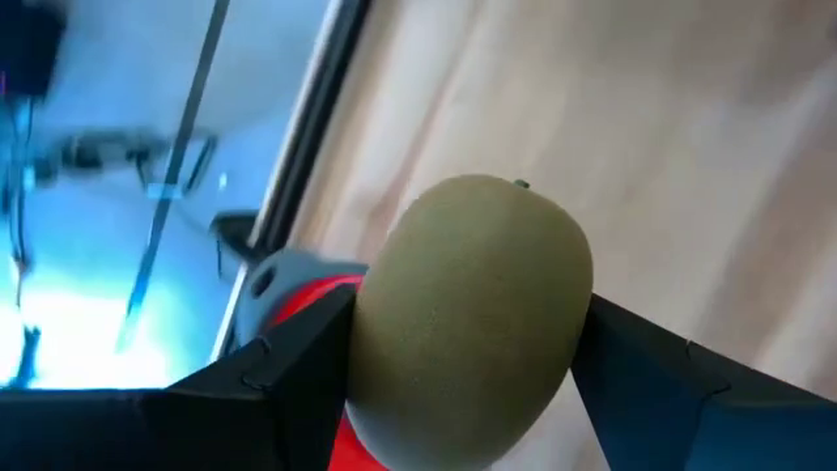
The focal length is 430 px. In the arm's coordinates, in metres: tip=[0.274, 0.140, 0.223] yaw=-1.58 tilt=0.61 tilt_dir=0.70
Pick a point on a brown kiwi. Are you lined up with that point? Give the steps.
Brown kiwi: pixel (478, 287)
Going straight down, the gripper lands at: (460, 312)
Error right in the picture: about 0.012 m
Error up in the picture: about 0.007 m
Picture right, in the arm's axes = (cos(yaw), sin(yaw)) = (cos(-1.58), sin(-1.58)) = (-0.009, -1.000)
Picture up, in the arm's axes = (-sin(yaw), cos(yaw)) = (1.000, -0.009)
Move = error right * picture right + error up * picture up = 0.012 * (-0.009, -1.000) + 0.007 * (1.000, -0.009) = (0.007, -0.012) m
New position = tip + move = (0.274, 0.140) + (0.007, -0.012) = (0.281, 0.128) m
Length of the move = sqrt(0.007^2 + (-0.012)^2) = 0.014 m
Lined up (within 0.02 m)? 0.014 < 0.02, so yes
